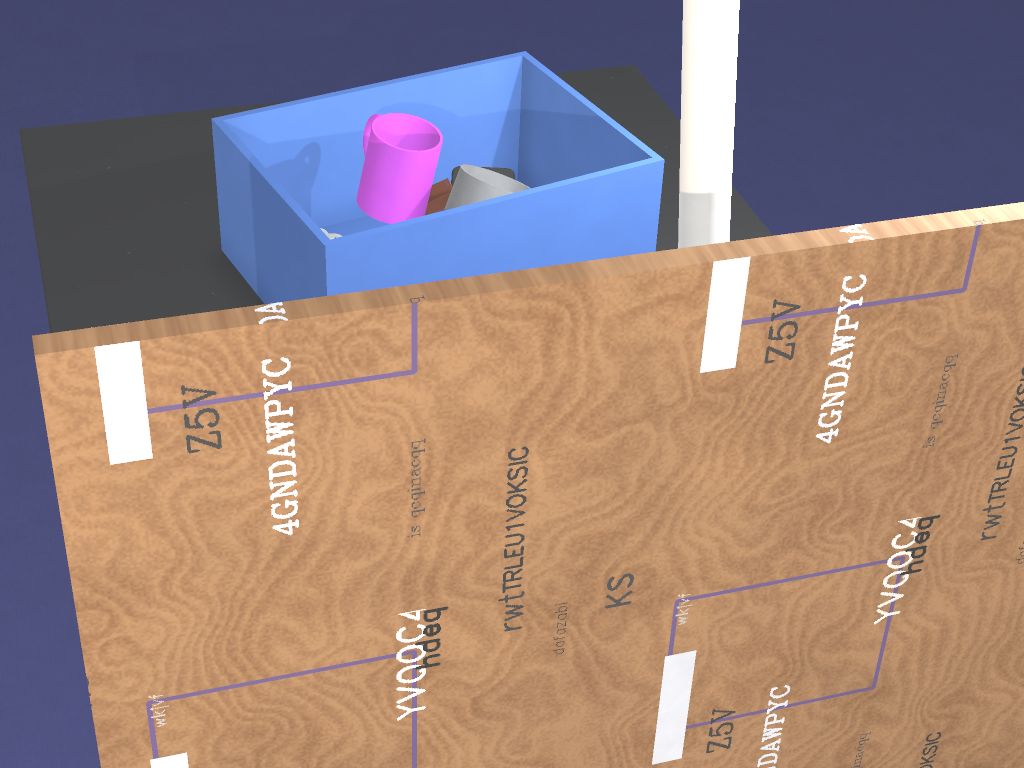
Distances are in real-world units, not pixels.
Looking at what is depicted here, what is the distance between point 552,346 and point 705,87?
0.282 metres

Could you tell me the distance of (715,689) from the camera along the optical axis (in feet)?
4.309

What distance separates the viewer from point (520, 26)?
4004mm

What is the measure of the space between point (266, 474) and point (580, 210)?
2.677ft

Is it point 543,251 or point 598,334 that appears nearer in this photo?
point 598,334

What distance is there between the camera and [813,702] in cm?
136.0

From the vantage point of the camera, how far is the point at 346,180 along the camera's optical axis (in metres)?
1.994

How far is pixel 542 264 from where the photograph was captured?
1.821m

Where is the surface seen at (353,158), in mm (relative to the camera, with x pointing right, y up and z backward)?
(-185, 264, -1982)

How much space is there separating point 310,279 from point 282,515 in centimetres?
67.3

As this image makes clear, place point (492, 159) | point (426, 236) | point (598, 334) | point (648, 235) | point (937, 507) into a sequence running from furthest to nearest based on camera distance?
point (492, 159), point (648, 235), point (426, 236), point (937, 507), point (598, 334)

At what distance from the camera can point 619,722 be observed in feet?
4.272

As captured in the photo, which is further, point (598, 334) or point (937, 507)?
point (937, 507)

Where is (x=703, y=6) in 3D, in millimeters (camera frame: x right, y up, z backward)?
(135, 267, -1200)

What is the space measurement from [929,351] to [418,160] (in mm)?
791

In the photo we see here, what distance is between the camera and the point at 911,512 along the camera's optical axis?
49.67 inches

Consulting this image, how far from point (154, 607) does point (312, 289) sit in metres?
0.677

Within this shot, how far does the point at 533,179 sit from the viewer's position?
208.7 centimetres

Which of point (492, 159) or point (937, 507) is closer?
point (937, 507)

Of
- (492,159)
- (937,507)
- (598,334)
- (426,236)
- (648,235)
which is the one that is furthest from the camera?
(492,159)

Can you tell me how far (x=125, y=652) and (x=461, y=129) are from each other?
41.83 inches

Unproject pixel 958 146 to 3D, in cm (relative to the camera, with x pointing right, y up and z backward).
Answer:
(94.5, 50.3, -359.0)

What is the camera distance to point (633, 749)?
4.352 feet
